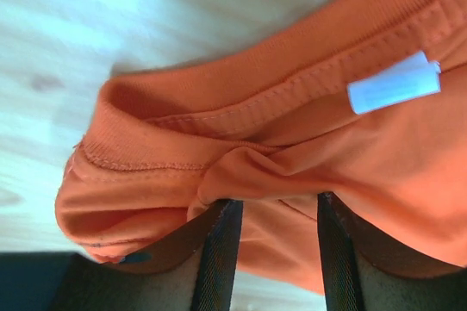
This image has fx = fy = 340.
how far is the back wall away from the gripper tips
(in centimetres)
Not in the image

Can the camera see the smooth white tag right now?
Yes

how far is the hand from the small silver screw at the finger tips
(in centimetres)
Small silver screw not found

